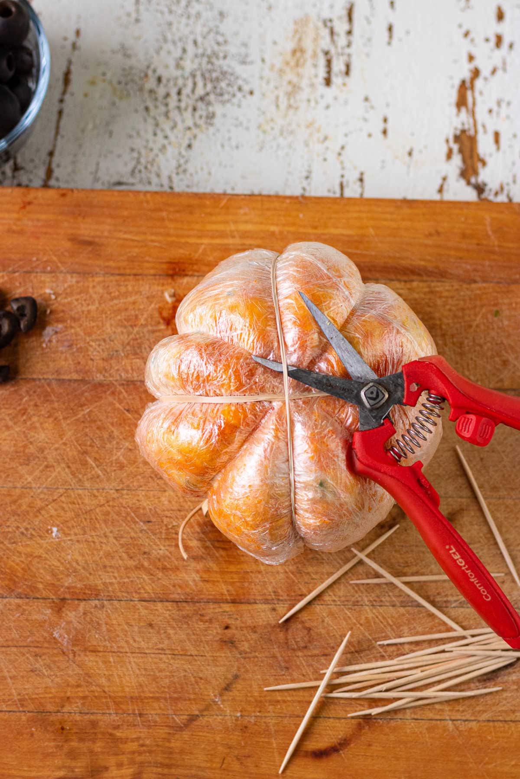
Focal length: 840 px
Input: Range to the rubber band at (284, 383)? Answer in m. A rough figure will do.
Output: 0.33 metres.
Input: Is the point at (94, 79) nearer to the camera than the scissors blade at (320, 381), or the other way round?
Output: The scissors blade at (320, 381).
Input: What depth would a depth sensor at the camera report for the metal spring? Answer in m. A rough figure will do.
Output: 0.34 metres.
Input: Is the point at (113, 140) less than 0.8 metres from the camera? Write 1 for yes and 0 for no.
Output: 1
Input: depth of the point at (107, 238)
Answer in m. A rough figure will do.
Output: 0.41 metres.
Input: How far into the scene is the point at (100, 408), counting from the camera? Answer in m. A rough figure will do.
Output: 0.40 metres.
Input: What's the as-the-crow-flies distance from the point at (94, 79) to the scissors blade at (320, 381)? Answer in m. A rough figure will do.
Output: 0.24 metres.
